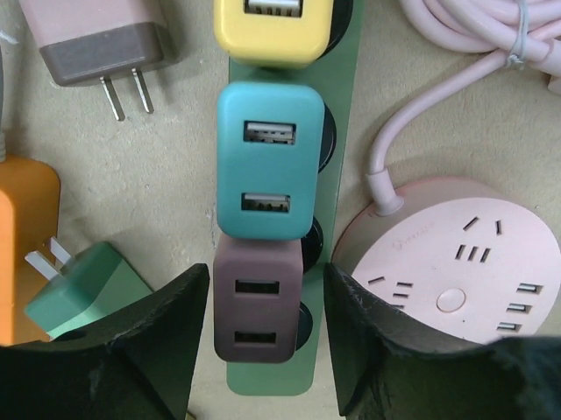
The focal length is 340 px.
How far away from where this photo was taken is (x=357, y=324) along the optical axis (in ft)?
0.283

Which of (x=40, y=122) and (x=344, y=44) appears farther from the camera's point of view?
(x=40, y=122)

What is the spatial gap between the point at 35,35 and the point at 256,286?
112 millimetres

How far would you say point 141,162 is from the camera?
0.158m

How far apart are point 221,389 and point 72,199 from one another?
14.6 centimetres

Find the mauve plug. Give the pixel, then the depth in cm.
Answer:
(258, 319), 10.1 cm

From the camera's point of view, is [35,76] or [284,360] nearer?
[284,360]

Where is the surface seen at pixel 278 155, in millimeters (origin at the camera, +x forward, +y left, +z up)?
(83, 2, 14)

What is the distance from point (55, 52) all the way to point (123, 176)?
0.059 m

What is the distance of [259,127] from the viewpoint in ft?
0.267

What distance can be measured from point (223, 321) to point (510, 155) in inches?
6.25

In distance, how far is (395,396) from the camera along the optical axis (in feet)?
0.198

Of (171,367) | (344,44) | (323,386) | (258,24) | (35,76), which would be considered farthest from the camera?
(323,386)

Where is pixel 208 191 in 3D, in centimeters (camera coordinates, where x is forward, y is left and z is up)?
(16.5, 3.7, 1.1)

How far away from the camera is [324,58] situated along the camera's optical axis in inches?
4.68

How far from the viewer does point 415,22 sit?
131 millimetres

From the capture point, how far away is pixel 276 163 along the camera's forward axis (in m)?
0.083

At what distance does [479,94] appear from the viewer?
0.155 m

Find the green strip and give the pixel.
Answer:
(341, 52)
